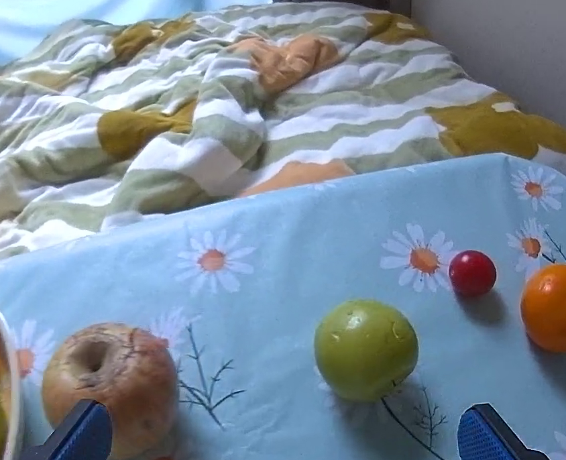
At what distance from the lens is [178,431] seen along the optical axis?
0.204 metres

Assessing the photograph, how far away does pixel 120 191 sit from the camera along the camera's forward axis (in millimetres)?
489

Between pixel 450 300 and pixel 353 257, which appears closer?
pixel 450 300

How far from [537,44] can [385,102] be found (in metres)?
0.428

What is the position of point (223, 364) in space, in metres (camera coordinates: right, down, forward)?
(-0.035, 0.078, 0.231)

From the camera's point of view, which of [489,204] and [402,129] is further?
[402,129]

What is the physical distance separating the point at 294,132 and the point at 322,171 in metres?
0.161

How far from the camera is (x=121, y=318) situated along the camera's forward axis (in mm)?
252

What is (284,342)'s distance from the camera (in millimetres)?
240

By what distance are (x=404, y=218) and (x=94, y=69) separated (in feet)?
2.912

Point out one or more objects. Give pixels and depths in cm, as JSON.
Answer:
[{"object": "small red fruit", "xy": [471, 274], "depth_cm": 24.6}, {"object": "orange", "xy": [559, 310], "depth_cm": 20.6}, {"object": "green apple", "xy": [365, 349], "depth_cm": 18.7}, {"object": "brownish apple", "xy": [111, 385], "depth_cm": 16.0}, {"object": "white bowl", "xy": [1, 328], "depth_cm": 20.5}]

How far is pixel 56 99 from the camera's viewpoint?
0.731 meters

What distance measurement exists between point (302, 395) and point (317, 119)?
577mm

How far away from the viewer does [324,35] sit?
861 mm

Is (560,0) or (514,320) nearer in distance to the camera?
(514,320)

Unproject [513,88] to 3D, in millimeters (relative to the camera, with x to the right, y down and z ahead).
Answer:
(561, -369, 869)

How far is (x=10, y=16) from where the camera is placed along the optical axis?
3.404ft

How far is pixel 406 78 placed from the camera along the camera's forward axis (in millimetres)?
771
